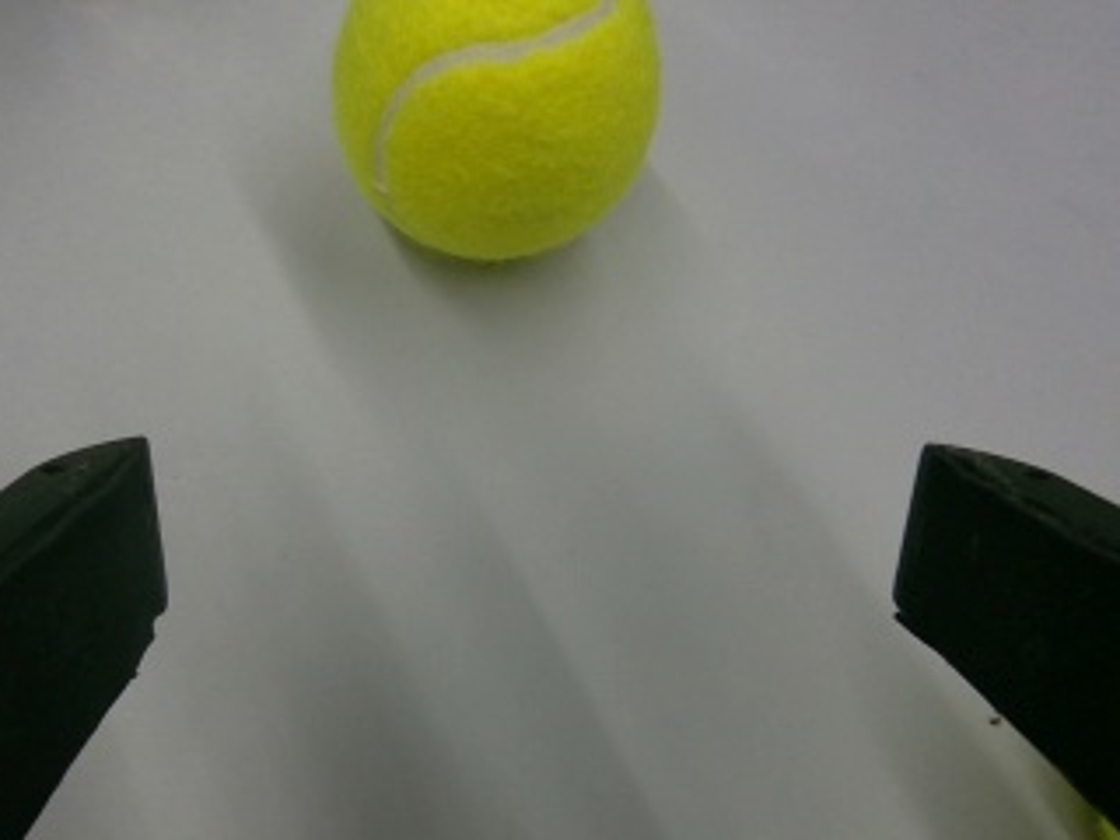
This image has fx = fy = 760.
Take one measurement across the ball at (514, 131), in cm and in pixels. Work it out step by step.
Real size: about 5.9 cm
Opposite edges: (337, 131), (652, 131)
Apparent size = 652 - 337 = 315 px
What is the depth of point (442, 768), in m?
0.136
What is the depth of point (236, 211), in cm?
17.7
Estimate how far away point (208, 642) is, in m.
0.140
